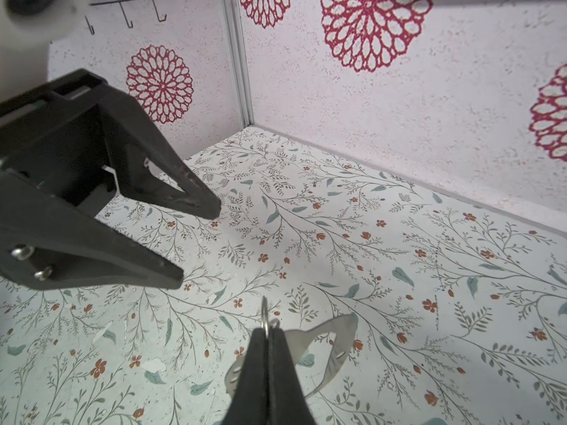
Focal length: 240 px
Please verify whether the lens is less than 90 cm from the surface at 500,199. Format: JSON
Answer:
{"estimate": true}
The surface at 205,29 is how far from the camera? (in cm) Format: JSON
Answer:
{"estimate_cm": 60.7}
Depth check: is the surface at 332,342 in front of the surface at 237,259 from the camera's point of view? Format: JSON
Answer:
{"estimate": true}
Estimate the camera's range to the surface at 526,262. (in cm) Format: JSON
Answer:
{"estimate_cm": 36.0}
What is the depth value of the surface at 6,341? (in cm) Format: JSON
Answer:
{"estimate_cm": 31.6}
If I drew a straight line from the surface at 6,341 to the surface at 254,123, how long would it be? (in cm) Format: JSON
Answer:
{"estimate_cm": 73.7}
Is the surface at 254,123 out past 200 cm from the camera? Format: JSON
Answer:
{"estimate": false}
